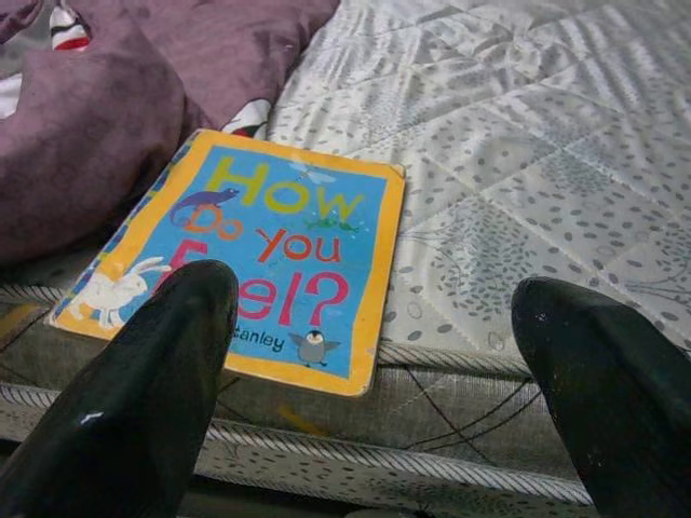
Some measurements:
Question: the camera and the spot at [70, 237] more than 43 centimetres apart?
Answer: No.

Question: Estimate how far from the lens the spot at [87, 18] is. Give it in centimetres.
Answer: 33.8 centimetres.

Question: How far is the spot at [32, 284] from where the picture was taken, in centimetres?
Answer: 26.2 centimetres.

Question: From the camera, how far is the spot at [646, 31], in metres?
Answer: 0.542 metres.

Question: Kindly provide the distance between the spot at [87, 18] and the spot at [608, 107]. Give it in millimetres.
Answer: 456 millimetres.

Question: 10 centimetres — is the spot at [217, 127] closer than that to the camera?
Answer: No.

